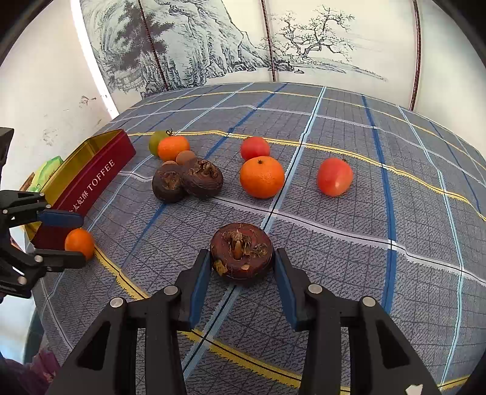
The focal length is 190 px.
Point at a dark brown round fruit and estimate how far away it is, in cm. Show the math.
Position in the image: (242, 250)
Opposite edges: (211, 252), (272, 252)
Apparent size = 272 - 211 = 61 px
True size ~ 3.7 cm
Distance = focal length * true size / apparent size = 190 * 3.7 / 61 = 11.5 cm
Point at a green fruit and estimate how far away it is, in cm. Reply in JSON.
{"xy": [161, 135], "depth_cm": 23.1}
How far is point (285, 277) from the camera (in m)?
0.09
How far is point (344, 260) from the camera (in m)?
0.12
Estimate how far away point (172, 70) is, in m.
0.61
